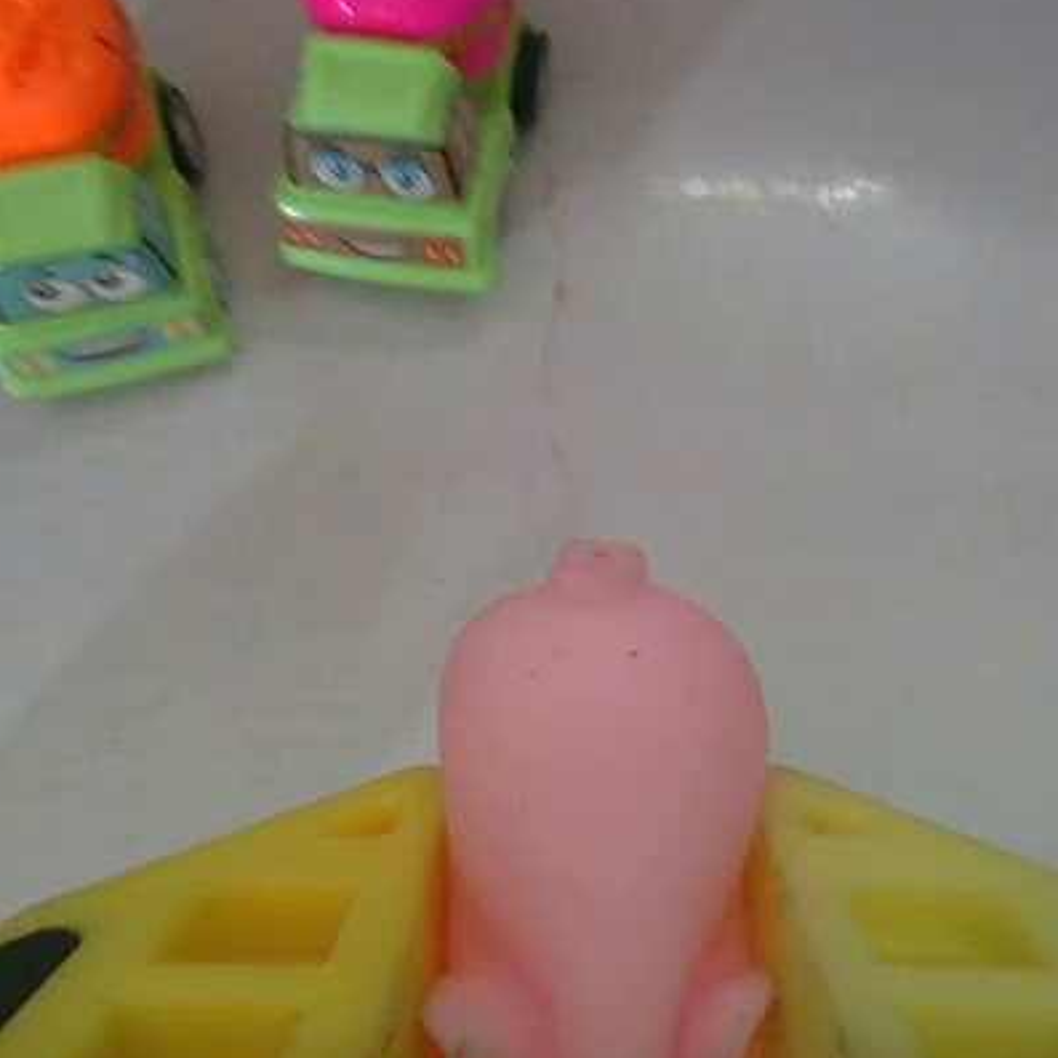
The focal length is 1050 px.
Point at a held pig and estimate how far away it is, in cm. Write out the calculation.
Location: (600, 744)
Edge pixels: (446, 815), (758, 815)
Span in pixels = 758 − 446 = 312 px
True span ≈ 2.4 cm
Distance = focal length × true span / span in pixels = 1050 × 2.4 / 312 = 8.1 cm
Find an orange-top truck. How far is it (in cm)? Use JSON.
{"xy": [62, 158], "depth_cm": 12.1}
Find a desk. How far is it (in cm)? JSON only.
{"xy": [1022, 345], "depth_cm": 14.6}
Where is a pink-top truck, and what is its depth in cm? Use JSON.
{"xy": [403, 67], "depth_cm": 12.3}
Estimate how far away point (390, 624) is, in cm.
13.7
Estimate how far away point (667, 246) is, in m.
0.150
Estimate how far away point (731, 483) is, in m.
0.141
